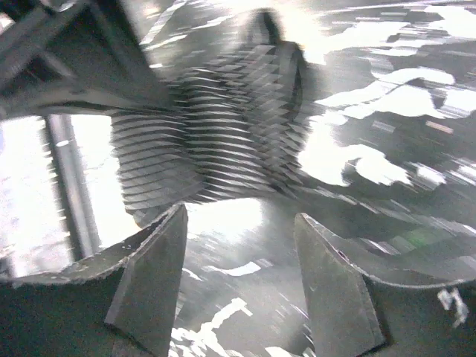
[INFO] the underwear located at (216, 142) lateral offset: Left by 0.014 m.
[INFO] depth to the underwear located at (216, 142): 0.197 m.
